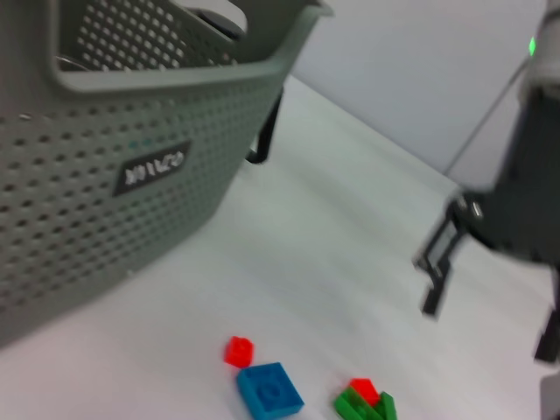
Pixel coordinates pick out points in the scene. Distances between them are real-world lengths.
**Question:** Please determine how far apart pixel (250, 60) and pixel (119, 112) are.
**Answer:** 22.4cm.

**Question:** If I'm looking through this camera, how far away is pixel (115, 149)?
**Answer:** 23.6cm.

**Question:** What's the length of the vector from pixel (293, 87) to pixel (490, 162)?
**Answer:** 34.3cm.

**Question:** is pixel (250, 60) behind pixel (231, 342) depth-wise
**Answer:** Yes.

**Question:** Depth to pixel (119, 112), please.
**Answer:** 22.1cm.

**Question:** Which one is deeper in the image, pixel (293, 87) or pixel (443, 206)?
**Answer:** Pixel (293, 87).

